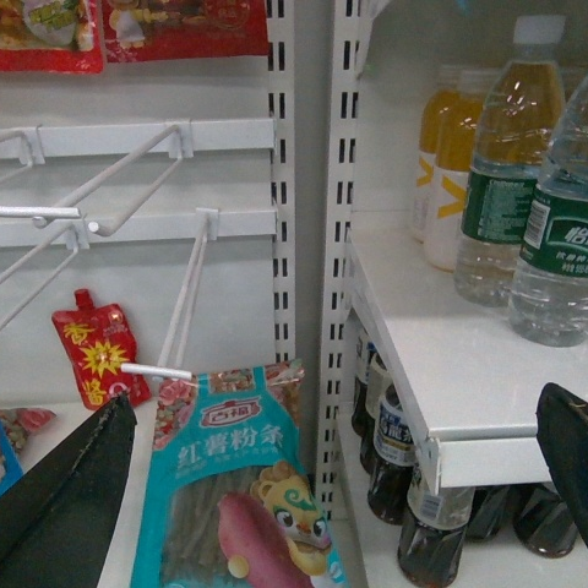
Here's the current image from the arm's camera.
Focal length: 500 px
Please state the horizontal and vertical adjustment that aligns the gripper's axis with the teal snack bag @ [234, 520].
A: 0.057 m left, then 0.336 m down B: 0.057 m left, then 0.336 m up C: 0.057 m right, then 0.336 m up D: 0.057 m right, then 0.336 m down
A

